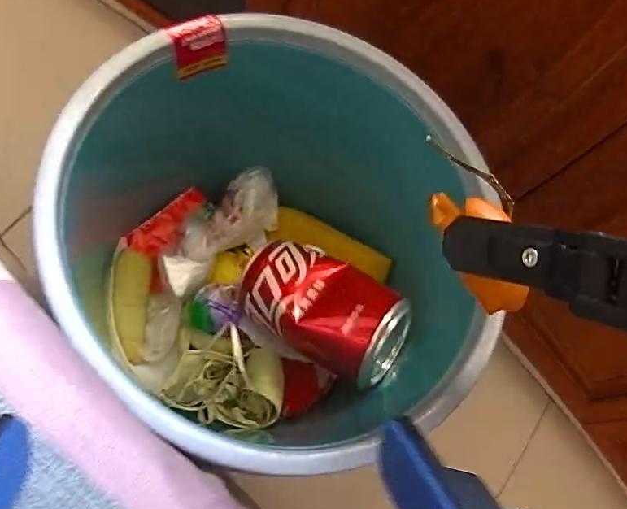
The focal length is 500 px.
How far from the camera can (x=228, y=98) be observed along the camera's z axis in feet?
0.985

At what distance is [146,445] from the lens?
0.130 meters

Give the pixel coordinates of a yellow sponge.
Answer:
(334, 244)

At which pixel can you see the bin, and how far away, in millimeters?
(281, 455), 184 millimeters

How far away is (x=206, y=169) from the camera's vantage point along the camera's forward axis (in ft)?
1.210

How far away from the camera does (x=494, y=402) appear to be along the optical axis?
729mm

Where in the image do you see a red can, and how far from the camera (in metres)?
(326, 309), 0.273 metres

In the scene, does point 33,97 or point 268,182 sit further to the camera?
point 33,97

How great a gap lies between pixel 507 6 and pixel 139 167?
32.1 cm

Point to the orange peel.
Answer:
(493, 209)

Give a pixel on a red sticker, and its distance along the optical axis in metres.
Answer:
(200, 45), 0.249 metres

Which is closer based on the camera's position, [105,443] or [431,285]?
[105,443]

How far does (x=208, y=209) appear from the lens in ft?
1.254

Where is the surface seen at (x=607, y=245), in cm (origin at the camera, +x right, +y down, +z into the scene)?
(6.6, -0.3, 9.8)

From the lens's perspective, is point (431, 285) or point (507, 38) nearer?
point (431, 285)

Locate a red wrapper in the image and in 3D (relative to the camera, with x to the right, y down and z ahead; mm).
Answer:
[167, 228], at (-111, -21, 373)

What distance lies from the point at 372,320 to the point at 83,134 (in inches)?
6.87

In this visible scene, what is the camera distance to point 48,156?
0.626 ft

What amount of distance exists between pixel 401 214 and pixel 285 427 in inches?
6.17

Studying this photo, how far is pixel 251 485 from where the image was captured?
0.574 metres

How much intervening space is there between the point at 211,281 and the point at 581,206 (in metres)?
0.365

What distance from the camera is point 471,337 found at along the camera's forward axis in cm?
24.1

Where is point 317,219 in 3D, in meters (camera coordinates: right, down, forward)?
(0.003, -0.027, 0.390)
